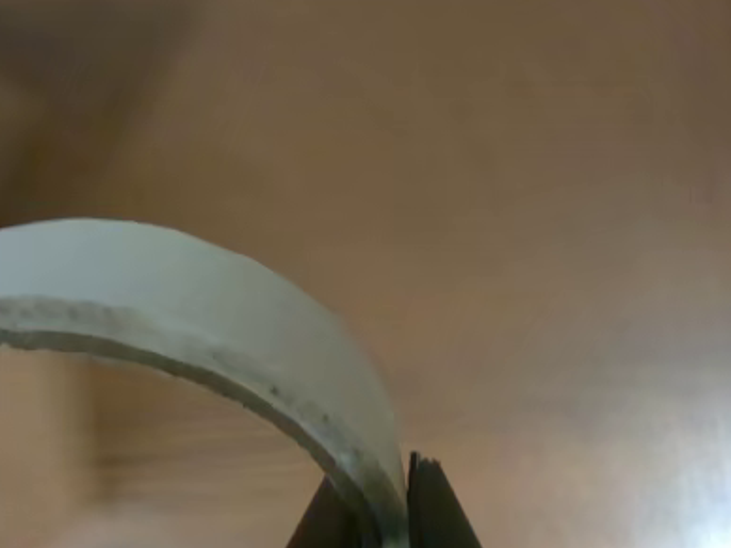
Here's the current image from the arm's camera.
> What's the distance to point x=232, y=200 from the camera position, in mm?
Approx. 318 millimetres
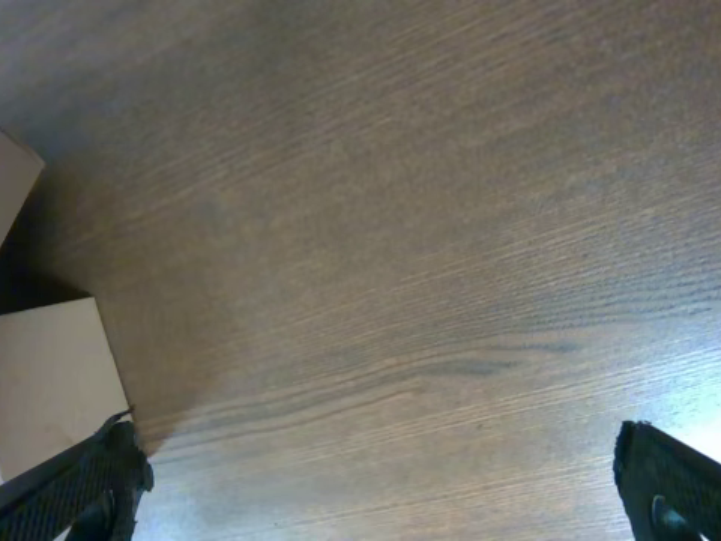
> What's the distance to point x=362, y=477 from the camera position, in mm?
Approx. 336 millimetres
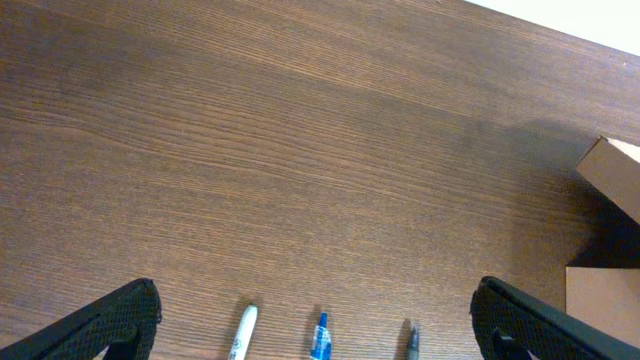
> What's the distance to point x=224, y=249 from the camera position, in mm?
Approx. 263 millimetres
